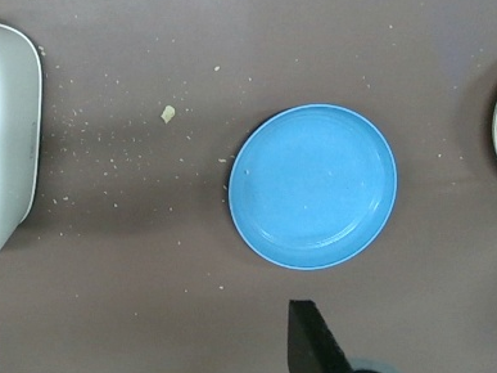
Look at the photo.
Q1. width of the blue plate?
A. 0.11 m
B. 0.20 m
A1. B

